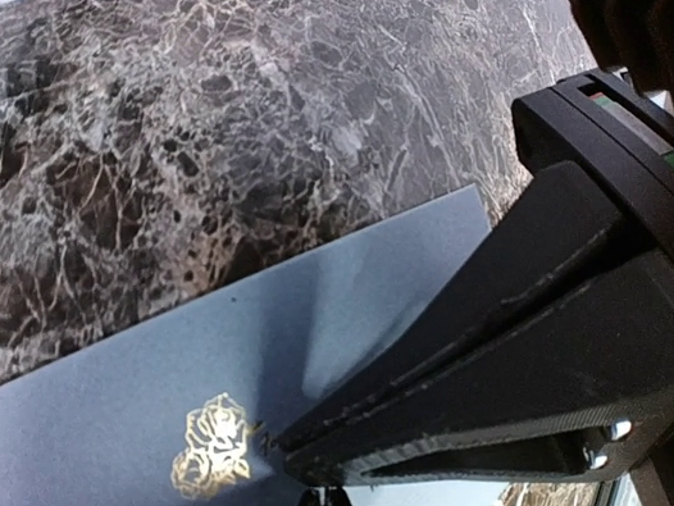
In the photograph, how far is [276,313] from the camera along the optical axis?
0.316 ft

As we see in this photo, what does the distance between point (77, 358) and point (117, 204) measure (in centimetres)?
3.1

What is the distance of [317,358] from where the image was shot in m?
0.101

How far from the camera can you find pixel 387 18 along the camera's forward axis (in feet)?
0.467

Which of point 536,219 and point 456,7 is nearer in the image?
point 536,219

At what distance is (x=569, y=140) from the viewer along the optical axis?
74 millimetres

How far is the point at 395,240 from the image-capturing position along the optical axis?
12.4cm

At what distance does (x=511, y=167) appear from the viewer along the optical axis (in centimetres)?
17.8

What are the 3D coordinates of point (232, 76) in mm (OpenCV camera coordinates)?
(-25, -43, 100)

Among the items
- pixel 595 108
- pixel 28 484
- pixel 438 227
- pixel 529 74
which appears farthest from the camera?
pixel 529 74

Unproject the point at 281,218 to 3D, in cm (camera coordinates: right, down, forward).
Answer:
(-1.3, -0.8, 10.2)

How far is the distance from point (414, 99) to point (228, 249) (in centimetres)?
8.7

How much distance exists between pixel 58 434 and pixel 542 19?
339 mm

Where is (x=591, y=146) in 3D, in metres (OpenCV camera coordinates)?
(0.047, -0.020, 0.071)

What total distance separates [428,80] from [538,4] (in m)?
0.200

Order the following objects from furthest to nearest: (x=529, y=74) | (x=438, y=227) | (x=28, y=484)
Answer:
(x=529, y=74) > (x=438, y=227) > (x=28, y=484)

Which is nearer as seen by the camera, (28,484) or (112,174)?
(28,484)

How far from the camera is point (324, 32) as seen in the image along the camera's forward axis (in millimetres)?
122

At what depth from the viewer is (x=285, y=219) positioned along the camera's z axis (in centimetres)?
10.3

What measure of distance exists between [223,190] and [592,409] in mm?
82

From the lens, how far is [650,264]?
52 mm

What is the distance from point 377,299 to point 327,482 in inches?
1.94
